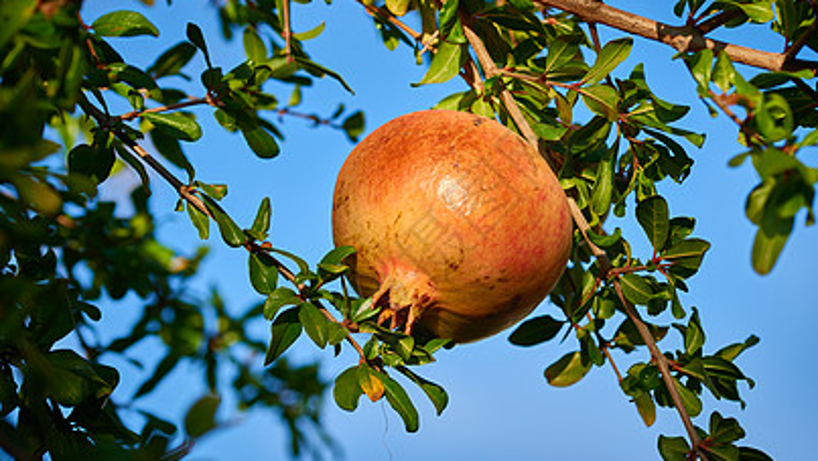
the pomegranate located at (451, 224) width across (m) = 0.083
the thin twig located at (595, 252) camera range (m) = 0.513
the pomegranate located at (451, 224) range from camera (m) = 0.457
